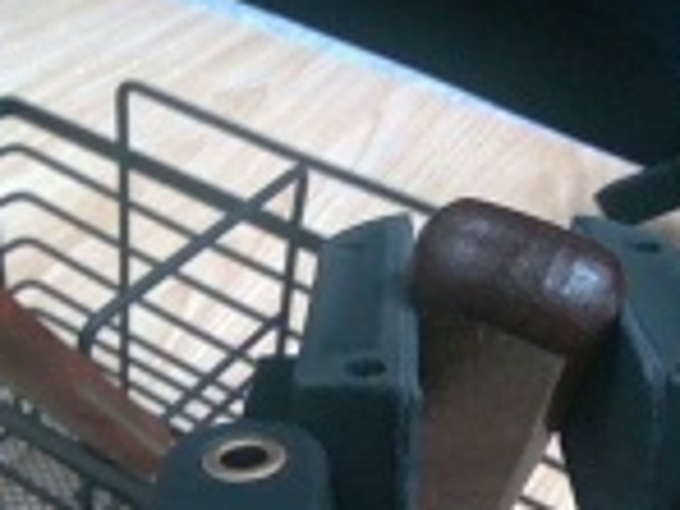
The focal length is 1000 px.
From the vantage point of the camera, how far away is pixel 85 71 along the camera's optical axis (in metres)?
0.56

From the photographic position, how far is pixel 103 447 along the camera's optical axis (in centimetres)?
18.3

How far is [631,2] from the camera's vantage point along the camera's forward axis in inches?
52.57

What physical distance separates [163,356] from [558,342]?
0.942 feet

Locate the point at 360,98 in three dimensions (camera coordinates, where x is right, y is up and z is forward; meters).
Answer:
(0.012, 0.088, 0.568)

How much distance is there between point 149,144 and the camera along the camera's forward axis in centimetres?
51.1

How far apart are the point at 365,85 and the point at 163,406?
0.901 feet

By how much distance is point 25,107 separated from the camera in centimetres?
28.8

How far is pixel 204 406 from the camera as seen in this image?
37.1 cm

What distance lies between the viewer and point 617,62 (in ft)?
4.53

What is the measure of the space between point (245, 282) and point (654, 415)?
362 mm

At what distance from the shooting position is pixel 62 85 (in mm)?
545

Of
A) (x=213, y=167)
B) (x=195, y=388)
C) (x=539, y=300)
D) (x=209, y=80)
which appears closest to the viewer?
(x=539, y=300)

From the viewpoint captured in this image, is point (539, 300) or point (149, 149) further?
point (149, 149)

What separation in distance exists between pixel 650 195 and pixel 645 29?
0.94m

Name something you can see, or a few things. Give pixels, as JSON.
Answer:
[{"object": "basket", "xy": [107, 319]}]

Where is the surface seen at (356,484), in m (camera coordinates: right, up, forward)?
(0.001, -0.018, 0.079)

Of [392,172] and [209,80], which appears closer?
[392,172]
